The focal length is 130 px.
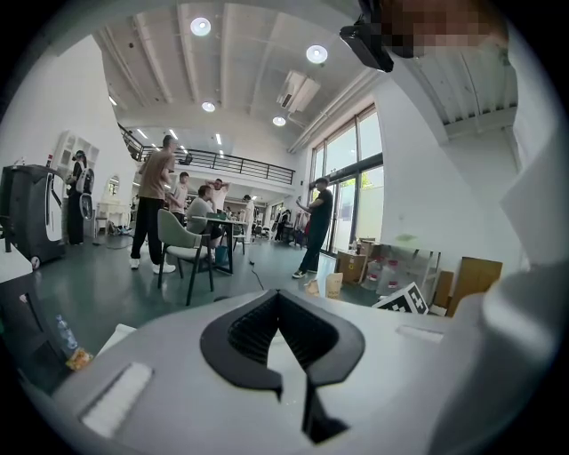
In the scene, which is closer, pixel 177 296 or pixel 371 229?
pixel 177 296

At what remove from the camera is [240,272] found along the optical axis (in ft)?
6.294

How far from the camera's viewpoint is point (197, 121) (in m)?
4.972

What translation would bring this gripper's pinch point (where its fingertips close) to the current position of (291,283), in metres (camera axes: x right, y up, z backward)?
(0.130, -0.783, -1.719)

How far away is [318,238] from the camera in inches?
86.99

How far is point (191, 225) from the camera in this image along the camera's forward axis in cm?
190.7

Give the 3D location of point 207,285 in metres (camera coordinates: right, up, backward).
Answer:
(-0.842, -0.698, -1.347)

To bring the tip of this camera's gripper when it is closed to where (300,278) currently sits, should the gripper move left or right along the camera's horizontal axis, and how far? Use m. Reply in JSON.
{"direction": "right", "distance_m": 0.304}

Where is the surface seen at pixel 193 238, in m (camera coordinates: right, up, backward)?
(-0.694, -0.110, -0.949)

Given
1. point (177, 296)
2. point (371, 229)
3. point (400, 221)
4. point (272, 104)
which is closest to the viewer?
point (177, 296)

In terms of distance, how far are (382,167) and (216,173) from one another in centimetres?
608.0

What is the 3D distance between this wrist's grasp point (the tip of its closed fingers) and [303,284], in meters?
1.915

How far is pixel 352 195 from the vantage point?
137.91 inches

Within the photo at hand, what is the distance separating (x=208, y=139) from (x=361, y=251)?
8399 millimetres

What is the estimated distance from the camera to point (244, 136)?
5844mm

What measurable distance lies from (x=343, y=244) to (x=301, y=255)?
1237 mm

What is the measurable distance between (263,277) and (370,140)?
418.8 cm

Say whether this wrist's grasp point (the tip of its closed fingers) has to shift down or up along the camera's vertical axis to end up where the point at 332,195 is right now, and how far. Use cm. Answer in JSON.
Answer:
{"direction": "up", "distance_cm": 58.6}

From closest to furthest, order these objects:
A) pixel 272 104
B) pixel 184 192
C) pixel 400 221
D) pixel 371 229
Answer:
pixel 400 221, pixel 184 192, pixel 371 229, pixel 272 104

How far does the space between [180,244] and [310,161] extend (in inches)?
241.79

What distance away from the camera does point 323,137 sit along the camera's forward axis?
15.876 feet

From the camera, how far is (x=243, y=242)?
3.255 metres

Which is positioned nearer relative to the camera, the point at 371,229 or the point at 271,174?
the point at 371,229

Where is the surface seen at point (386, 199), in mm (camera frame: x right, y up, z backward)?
(2040, 492, -2214)

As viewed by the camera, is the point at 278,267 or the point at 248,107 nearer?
the point at 278,267

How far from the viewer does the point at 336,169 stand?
13.944ft

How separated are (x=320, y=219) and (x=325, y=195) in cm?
45.6
